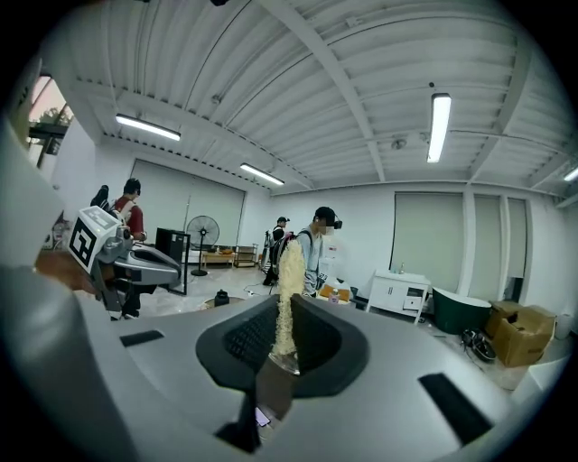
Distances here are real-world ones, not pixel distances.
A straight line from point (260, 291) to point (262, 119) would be 3.09 m long.
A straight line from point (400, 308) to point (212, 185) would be 5.52 m long.
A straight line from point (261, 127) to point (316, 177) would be 2.01 m long.
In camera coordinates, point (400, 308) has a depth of 1.79 m.
